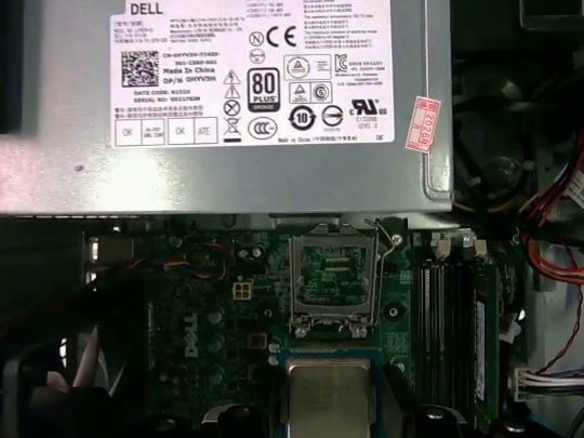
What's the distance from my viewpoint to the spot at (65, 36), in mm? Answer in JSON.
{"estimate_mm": 117}
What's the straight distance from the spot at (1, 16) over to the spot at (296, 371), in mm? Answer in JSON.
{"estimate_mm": 139}
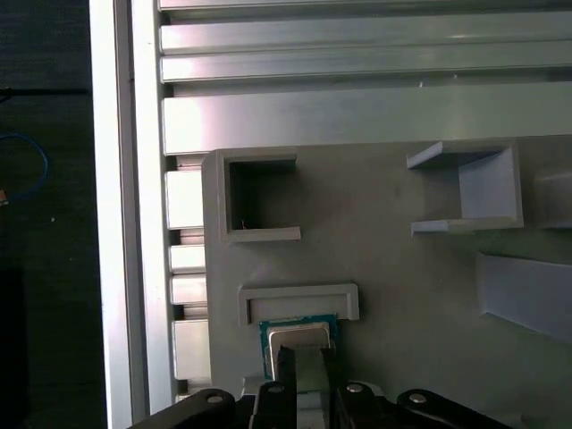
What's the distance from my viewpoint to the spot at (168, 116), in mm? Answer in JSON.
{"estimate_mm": 189}
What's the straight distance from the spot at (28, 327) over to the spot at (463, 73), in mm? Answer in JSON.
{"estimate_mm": 1239}
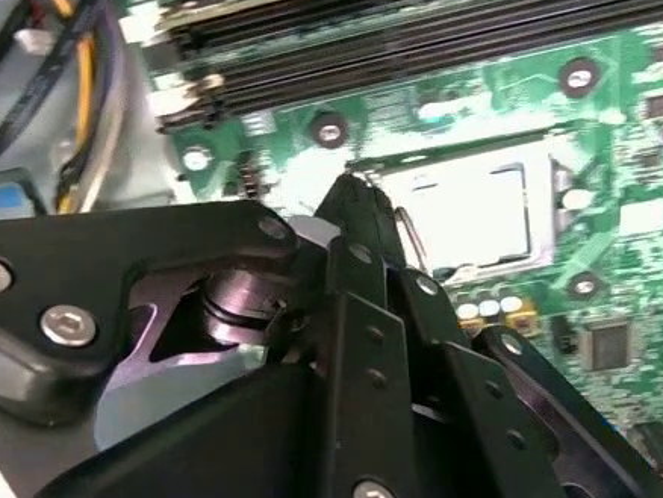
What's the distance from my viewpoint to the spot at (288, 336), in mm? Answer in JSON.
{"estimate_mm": 109}
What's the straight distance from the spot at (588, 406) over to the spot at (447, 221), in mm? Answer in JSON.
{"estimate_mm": 93}
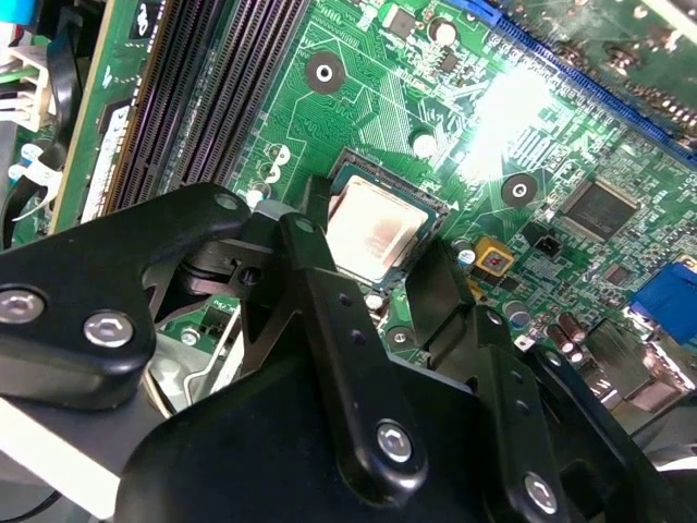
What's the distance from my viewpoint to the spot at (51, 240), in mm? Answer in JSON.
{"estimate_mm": 73}
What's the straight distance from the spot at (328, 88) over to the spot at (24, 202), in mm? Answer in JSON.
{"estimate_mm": 108}
